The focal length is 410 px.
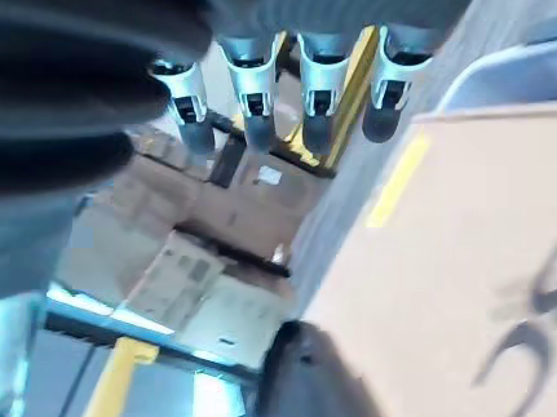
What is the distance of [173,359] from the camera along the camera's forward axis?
969mm

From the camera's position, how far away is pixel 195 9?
0.227 feet

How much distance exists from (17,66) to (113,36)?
3.6cm

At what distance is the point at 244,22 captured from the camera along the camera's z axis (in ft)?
0.253

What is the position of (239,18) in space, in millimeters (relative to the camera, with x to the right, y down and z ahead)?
(-7, -35, 75)

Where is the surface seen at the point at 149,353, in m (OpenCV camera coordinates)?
(-0.301, 0.336, 0.945)

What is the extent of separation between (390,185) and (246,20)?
17.36 inches

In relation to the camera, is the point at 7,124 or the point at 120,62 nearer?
the point at 120,62

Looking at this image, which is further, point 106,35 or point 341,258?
point 341,258

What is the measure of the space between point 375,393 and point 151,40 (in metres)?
0.366

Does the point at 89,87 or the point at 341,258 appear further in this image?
the point at 341,258

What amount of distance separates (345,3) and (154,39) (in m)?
0.038

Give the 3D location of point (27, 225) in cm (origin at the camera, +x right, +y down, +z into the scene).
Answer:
(-6.4, 0.4, 10.2)

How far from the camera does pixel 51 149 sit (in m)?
0.097

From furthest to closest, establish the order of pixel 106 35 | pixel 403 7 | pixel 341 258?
pixel 341 258 > pixel 403 7 > pixel 106 35

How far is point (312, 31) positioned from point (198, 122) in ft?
0.378

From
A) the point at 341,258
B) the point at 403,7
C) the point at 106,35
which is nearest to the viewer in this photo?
the point at 106,35

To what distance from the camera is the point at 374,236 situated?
48.0 centimetres

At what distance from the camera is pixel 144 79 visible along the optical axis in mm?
70

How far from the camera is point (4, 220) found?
97 mm

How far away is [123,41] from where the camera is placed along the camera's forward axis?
0.066 meters

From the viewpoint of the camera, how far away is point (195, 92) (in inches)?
7.00
